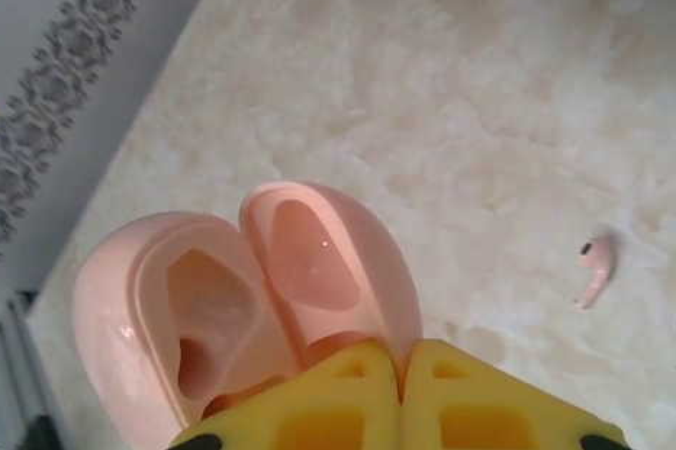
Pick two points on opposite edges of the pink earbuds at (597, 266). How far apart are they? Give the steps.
True size ≈ 3.1 cm
Endpoints: (594, 302), (600, 234)
Apparent size = √((600 - 594)² + (302 - 234)²) = 68 px
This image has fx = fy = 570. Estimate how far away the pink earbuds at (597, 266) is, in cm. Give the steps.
Distance = focal length · true size / apparent size = 570 · 3.1 / 68 = 26.0 cm
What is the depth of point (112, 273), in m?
0.07
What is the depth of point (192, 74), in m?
0.60
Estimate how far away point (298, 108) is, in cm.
46.3
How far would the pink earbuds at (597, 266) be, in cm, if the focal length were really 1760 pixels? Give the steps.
Distance = focal length · true size / apparent size = 1760 · 3.1 / 68 = 80.2 cm
